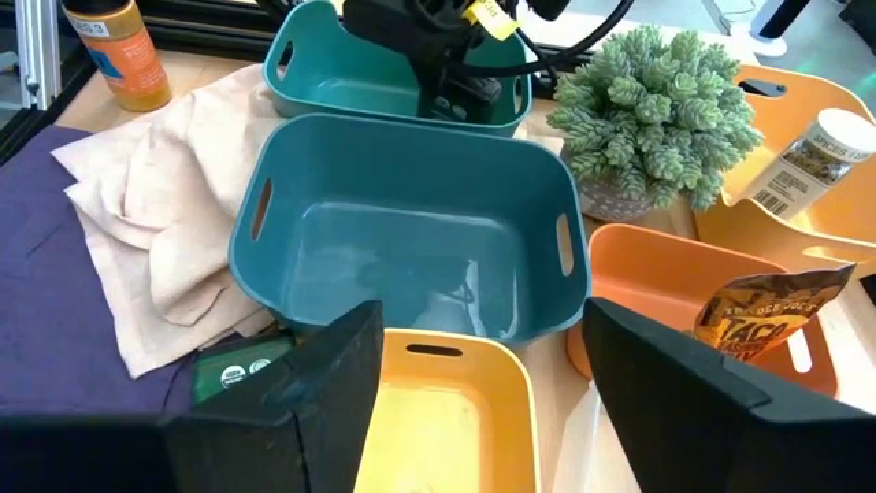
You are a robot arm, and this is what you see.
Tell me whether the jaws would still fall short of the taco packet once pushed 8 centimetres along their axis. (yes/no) yes
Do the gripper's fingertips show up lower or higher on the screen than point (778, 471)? higher
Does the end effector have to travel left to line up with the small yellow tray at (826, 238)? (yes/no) no
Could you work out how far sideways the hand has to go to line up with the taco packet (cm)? 16.2 centimetres right
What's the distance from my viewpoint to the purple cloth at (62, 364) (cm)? ~26.4 centimetres
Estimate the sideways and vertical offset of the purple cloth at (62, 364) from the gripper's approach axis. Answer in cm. 23.9 centimetres left, 10.5 centimetres down
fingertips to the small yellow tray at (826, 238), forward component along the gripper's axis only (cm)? ~19.1 centimetres
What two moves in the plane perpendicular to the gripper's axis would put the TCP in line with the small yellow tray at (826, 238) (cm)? 25.8 centimetres right, 4.7 centimetres down
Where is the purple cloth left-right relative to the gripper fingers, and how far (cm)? 23.9 centimetres left
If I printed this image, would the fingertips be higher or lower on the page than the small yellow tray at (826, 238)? lower
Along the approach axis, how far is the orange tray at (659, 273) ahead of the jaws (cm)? ~21.2 centimetres
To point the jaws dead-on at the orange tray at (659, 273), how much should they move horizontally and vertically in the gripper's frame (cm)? 15.7 centimetres right, 8.3 centimetres down
